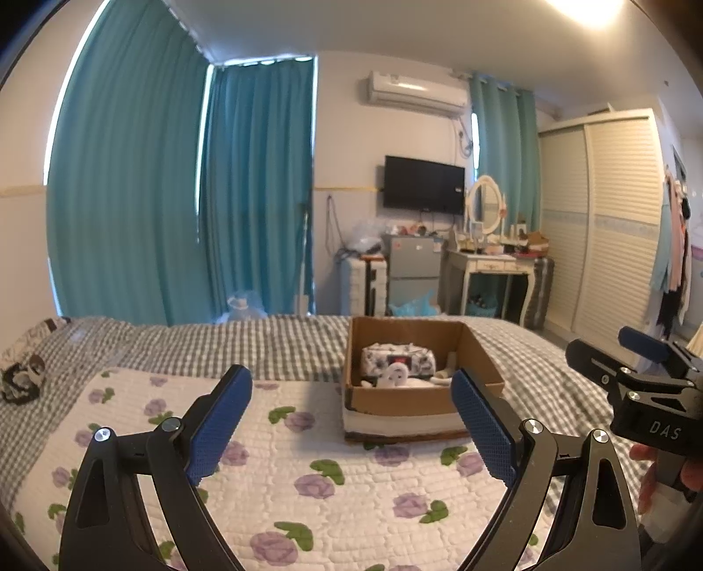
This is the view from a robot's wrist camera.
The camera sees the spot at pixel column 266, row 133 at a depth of 6 feet.
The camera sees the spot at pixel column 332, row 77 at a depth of 6 feet.
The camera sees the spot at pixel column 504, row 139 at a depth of 6 feet.
